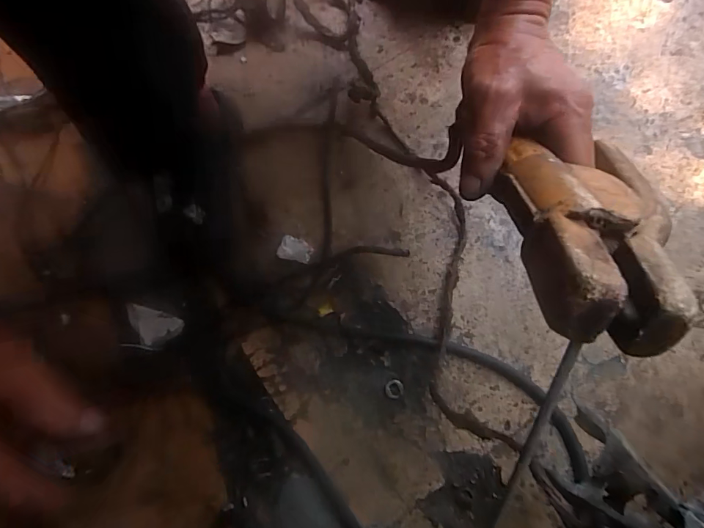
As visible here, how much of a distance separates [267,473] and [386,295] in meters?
0.252

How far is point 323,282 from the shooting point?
0.547 meters

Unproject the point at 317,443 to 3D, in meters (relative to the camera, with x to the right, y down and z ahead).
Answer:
(-0.041, 0.213, 0.510)

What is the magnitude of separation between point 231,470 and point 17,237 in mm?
414

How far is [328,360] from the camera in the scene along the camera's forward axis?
1.744ft

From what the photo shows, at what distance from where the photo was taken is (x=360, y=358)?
0.532 meters

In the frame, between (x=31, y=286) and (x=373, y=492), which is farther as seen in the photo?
(x=31, y=286)

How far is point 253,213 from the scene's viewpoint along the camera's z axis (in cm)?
55.5

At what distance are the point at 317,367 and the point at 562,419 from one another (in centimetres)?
29.1

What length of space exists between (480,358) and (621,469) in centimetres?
20.3

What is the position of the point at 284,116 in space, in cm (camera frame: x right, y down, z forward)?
(-9.4, -20.4, 59.5)

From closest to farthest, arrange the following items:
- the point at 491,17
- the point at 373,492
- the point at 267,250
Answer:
the point at 491,17, the point at 373,492, the point at 267,250

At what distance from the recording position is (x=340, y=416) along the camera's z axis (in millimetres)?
517

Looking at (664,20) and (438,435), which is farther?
(664,20)

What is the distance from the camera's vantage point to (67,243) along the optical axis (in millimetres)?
574

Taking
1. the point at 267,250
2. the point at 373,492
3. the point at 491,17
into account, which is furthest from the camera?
the point at 267,250

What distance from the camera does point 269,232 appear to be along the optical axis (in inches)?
21.96

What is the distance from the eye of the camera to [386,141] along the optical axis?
579 millimetres

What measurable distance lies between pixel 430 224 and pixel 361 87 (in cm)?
21.2

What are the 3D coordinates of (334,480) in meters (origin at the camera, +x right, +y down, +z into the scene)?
(-0.021, 0.252, 0.499)

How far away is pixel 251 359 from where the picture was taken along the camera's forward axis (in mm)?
535

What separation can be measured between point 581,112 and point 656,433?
1.448 feet
